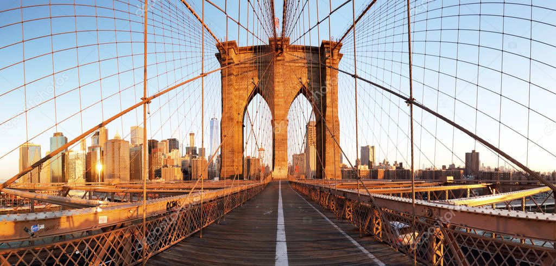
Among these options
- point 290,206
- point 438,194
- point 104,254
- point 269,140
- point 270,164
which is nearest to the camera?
point 104,254

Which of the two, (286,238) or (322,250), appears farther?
(286,238)

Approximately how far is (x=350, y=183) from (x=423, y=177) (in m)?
14.4

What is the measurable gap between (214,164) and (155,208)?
4617 cm

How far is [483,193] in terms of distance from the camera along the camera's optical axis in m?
14.8

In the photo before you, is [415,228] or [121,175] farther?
[121,175]

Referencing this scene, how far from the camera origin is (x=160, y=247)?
14.9 feet

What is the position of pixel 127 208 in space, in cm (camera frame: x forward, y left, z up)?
(356, 205, -103)

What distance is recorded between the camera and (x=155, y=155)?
75.0 ft

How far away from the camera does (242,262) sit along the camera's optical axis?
419cm

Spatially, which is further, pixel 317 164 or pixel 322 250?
pixel 317 164

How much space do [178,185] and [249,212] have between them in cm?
833

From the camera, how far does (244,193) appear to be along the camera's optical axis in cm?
1281

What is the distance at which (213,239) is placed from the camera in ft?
18.1

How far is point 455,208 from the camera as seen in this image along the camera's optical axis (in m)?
3.10

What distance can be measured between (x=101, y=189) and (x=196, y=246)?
30.3 feet

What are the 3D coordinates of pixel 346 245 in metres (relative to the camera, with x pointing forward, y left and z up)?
(4.98, -1.30, -2.15)

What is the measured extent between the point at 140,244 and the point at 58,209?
21.2 meters

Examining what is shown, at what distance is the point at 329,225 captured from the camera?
276 inches

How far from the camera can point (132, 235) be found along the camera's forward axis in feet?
12.2

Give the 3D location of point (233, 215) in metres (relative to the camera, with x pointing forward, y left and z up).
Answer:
(8.79, 1.51, -2.79)

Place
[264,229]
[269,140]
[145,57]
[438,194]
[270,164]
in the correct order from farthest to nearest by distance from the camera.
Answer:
[270,164] → [269,140] → [438,194] → [264,229] → [145,57]

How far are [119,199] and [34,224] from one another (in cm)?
2102
